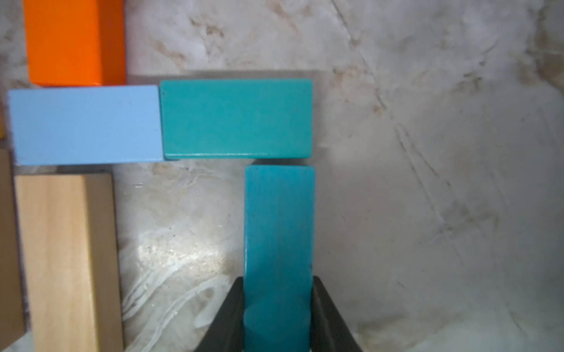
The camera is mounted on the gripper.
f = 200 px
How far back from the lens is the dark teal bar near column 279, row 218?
79mm.
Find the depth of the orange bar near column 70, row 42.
77mm.
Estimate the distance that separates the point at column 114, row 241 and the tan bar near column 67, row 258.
16mm.
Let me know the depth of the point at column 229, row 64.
91mm.
